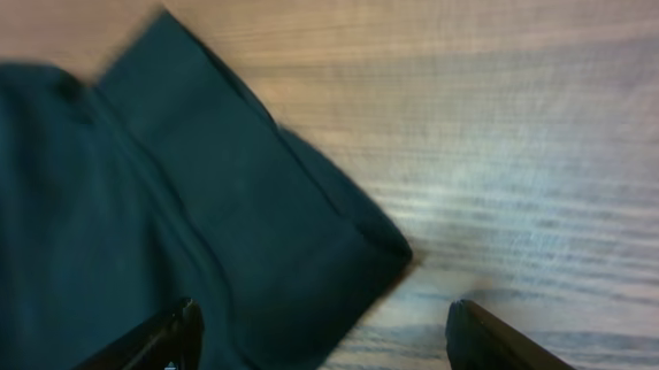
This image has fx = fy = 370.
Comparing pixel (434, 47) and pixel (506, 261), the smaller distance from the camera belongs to pixel (506, 261).
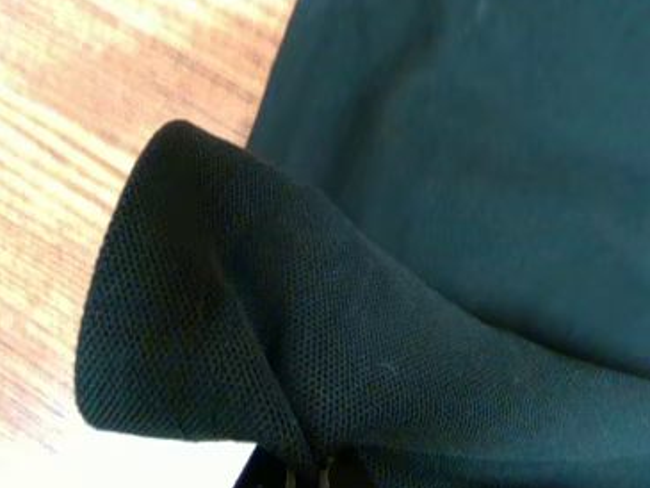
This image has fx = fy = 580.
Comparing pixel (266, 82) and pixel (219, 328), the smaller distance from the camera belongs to pixel (219, 328).
